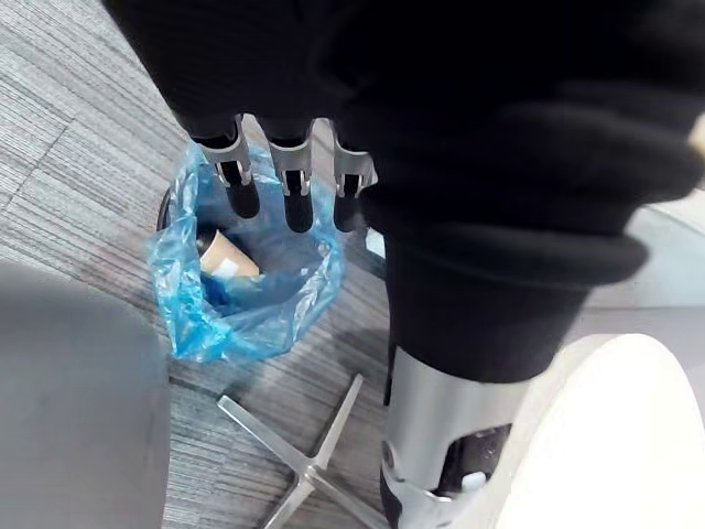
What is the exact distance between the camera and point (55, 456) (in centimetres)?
15.2

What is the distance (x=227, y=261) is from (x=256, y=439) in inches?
13.00

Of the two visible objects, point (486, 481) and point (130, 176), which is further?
point (130, 176)

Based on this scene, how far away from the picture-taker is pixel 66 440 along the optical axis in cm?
15.9

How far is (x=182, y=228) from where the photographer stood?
0.416 meters

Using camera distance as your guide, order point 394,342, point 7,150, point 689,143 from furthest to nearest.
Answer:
point 7,150, point 394,342, point 689,143

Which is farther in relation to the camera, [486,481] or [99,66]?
[99,66]

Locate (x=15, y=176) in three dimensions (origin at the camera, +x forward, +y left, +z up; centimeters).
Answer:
(45.8, 48.0, 13.8)

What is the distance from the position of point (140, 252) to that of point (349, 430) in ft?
1.738

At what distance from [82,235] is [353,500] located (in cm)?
61.6

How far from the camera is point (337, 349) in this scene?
72.7 centimetres

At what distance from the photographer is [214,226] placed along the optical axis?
629 millimetres

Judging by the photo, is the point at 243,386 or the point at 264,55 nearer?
the point at 264,55

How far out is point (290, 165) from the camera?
147 mm

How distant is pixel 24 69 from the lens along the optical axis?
47.0cm

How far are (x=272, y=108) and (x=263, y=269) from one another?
2.001ft

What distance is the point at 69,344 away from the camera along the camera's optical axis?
172 millimetres

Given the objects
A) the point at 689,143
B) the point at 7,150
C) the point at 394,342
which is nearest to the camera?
the point at 689,143

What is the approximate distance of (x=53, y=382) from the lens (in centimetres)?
15.9

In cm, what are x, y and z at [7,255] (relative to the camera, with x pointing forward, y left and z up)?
(44.6, 47.9, 2.8)

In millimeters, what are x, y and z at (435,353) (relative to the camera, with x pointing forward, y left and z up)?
(62, -14, -15)

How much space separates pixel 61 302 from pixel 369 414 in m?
0.672

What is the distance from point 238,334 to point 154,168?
35.1 centimetres
